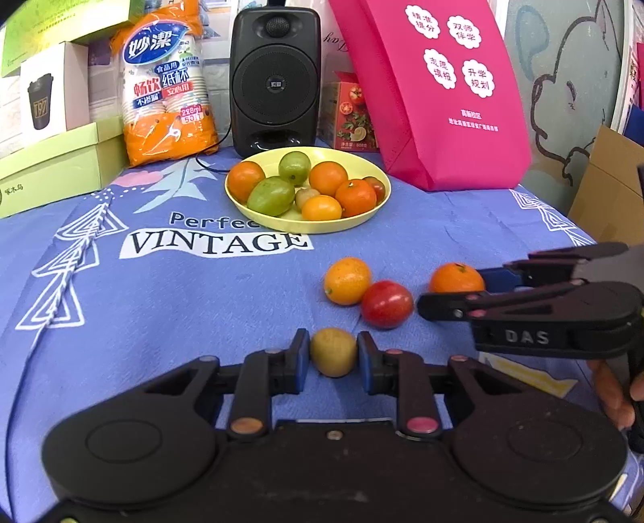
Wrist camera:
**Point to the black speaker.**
(275, 77)

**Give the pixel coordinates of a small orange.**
(347, 280)

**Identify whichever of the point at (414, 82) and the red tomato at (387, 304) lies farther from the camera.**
the point at (414, 82)

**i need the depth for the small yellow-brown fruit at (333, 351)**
about 13.9 cm

